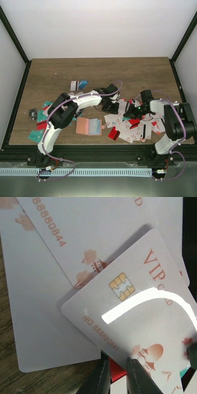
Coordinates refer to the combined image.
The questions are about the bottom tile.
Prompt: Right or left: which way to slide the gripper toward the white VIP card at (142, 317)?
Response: right

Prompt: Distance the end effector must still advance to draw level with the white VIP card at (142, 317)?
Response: approximately 0.3 in

